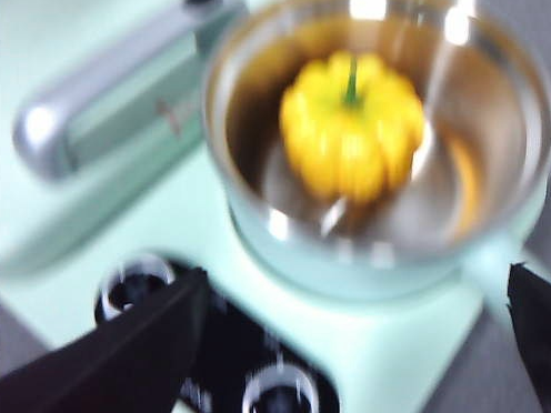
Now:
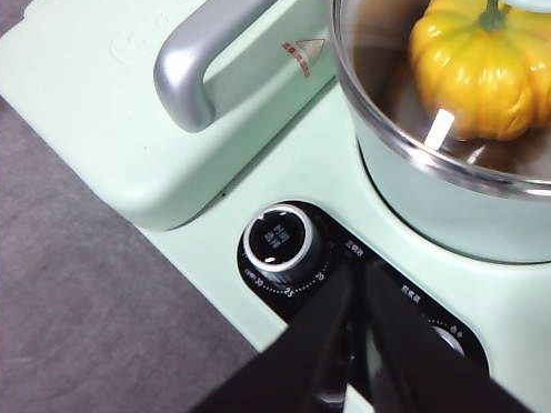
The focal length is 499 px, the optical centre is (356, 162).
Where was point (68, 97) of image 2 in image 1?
out of view
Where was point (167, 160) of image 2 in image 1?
[22, 220]
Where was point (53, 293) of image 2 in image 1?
out of view
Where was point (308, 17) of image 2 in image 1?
[181, 79]
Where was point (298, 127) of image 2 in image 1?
[167, 183]
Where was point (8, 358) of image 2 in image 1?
out of view
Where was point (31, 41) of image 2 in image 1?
out of view
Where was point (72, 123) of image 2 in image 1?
out of view
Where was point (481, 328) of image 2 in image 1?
[337, 374]
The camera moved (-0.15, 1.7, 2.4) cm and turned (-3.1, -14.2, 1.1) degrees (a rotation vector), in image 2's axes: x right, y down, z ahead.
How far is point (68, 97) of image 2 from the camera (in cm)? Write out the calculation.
In image 1: out of view, so can't triangulate
Depth by eye ≈ 27.1 cm
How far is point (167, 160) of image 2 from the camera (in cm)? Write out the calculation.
In image 1: (22, 220)
Lens distortion: small
Corrected for the turn = (22, 220) rotated by (3.1, 14.2, -1.1) degrees = (180, 192)
Parallax in y = 192 - 160 = 32 px
Pixels from centre = 192 - 162 = 30 px
Depth = (focal length * move down - pixels from centre * move ahead) / parallax = (499 * 1.7 - 30 * 2.4) / 32 = (848.3 - 72) / 32 = 776.3 / 32 = 24.3 cm
